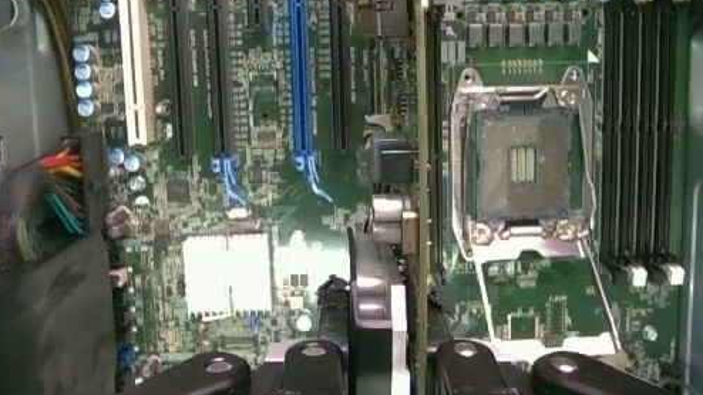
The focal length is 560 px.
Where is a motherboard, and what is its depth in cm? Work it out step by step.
Pixel: (248, 98)
Endpoints: (79, 111), (684, 113)
Apparent span = √((684 − 79)² + (113 − 111)²) = 605 px
Physical span ≈ 31.5 cm
Depth = focal length × physical span ÷ apparent span = 560 × 31.5 ÷ 605 = 29.2 cm
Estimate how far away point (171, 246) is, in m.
0.295
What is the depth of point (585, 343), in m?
0.263
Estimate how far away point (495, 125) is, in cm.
29.3
